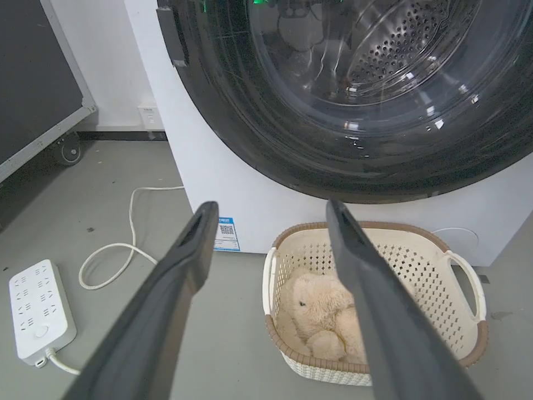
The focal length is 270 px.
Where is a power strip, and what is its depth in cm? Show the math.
Position in the image: (43, 323)
Opposite edges: (13, 322), (68, 305)
Size in the image = √((68 - 13)² + (322 - 305)²) = 58 px
Real size ≈ 10.8 cm
Distance from the camera = focal length × real size / size in the image = 270 × 10.8 / 58 = 50.3 cm
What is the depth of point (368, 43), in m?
0.351
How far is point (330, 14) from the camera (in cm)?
33.2
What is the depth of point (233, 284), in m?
0.578
